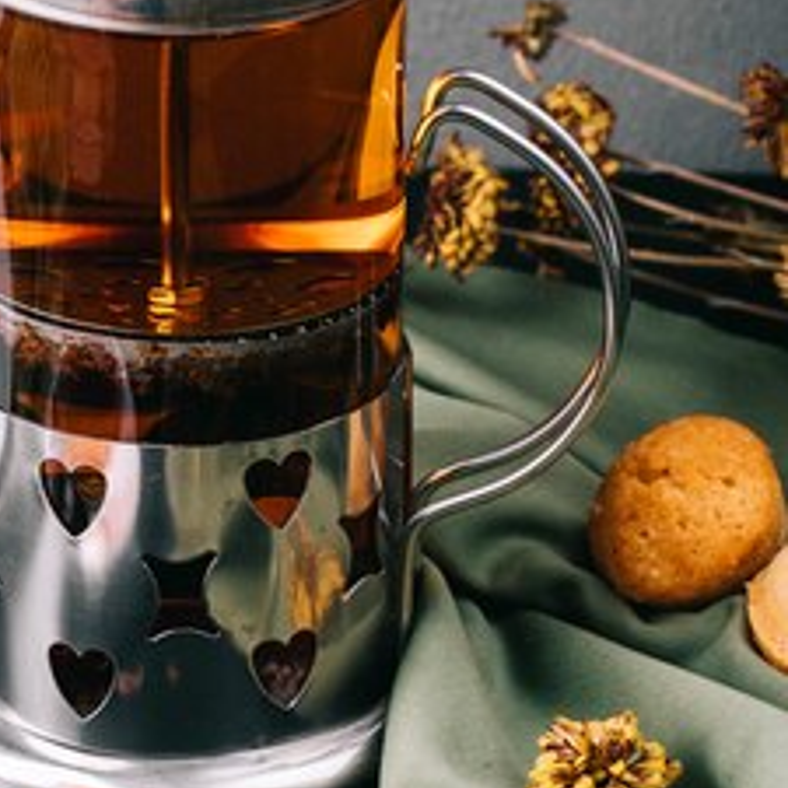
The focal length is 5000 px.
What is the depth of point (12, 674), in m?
0.972
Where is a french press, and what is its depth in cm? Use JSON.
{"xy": [190, 257], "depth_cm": 93.4}
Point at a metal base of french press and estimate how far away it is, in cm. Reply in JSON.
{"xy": [169, 618], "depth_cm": 95.0}
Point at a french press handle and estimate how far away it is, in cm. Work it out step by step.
Pixel: (611, 264)
Edges: (516, 485), (534, 106)
Apparent span = sqrt((534 - 516)**2 + (485 - 106)**2) = 379 px
Actual span ~ 7.4 cm
Distance = focal length * actual span / apparent span = 5000 * 7.4 / 379 = 97.6 cm
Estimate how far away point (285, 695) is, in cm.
96.4
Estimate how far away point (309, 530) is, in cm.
95.1
